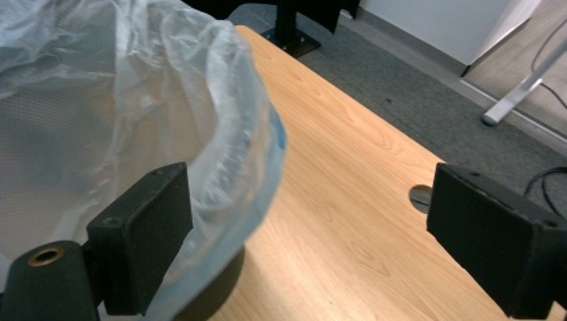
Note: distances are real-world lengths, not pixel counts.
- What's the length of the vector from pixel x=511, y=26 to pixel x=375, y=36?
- Roughly 76 cm.
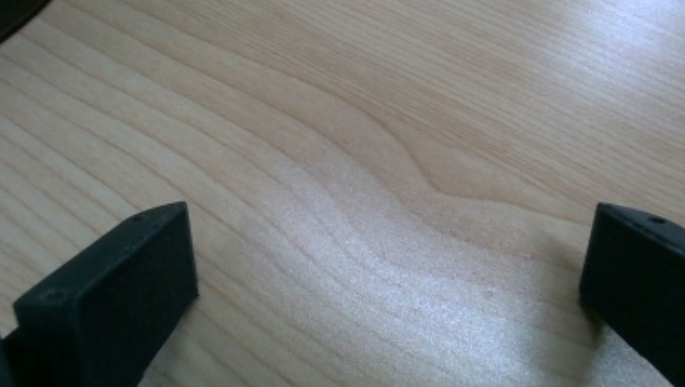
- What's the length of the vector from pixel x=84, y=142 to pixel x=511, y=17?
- Roughly 15 cm.
